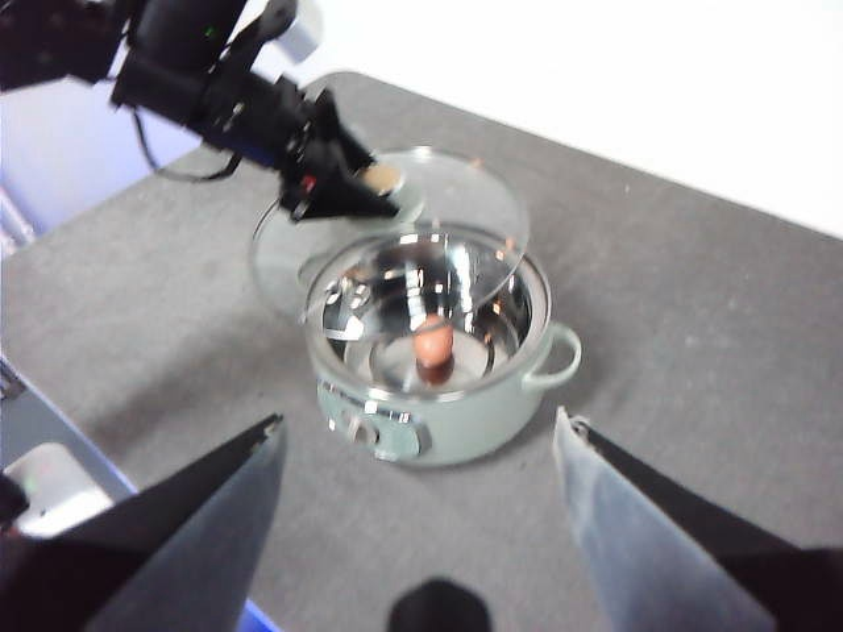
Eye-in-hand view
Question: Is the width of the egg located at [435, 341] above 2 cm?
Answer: yes

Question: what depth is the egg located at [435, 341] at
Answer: Its depth is about 58.1 cm.

